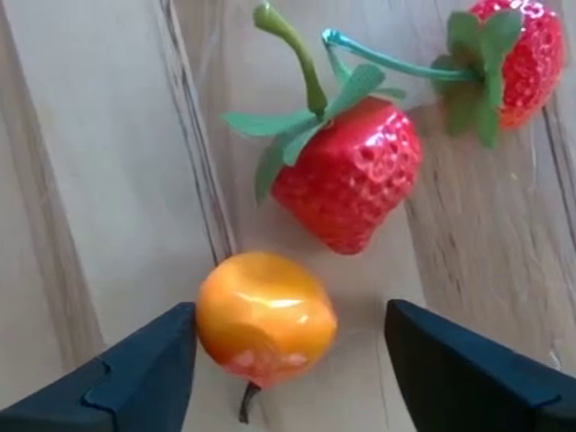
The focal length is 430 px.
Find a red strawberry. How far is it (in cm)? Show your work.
Pixel: (348, 181)
Opposite edges: (306, 227), (408, 119)
Apparent size = sqrt((408 - 306)^2 + (227 - 119)^2) = 149 px
Physical size: about 2.9 cm
Depth = focal length * physical size / apparent size = 430 * 2.9 / 149 = 8.4 cm
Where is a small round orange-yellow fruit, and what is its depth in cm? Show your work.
Pixel: (265, 315)
Opposite edges: (209, 276), (318, 359)
Apparent size = sqrt((318 - 209)^2 + (359 - 276)^2) = 137 px
Physical size: about 2.9 cm
Depth = focal length * physical size / apparent size = 430 * 2.9 / 137 = 9.1 cm
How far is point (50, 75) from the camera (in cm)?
11.3
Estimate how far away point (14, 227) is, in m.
0.119
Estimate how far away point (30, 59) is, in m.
0.113
